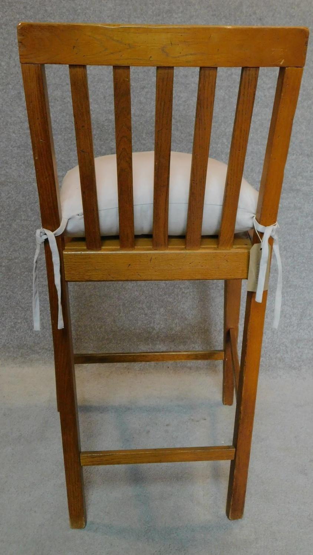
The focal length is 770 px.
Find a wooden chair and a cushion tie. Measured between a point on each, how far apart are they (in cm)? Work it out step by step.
Wooden chair: pixel (161, 248), depth ≈ 147.6 cm
Cushion tie: pixel (56, 271), depth ≈ 146.1 cm
Offset across the image ≈ 20.5 cm
Depth offset = 147.6 - 146.1 = 1.5 cm
Total distance = √(offset across the image² + depth offset²) = √(20.5² + 1.5²) = 20.6 cm
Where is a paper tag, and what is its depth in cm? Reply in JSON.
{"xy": [256, 268], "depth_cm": 149.5}
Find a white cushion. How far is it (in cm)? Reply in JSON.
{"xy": [147, 196], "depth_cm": 145.0}
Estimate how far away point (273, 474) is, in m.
1.85
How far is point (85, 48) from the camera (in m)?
1.29
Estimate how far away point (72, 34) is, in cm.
127.7
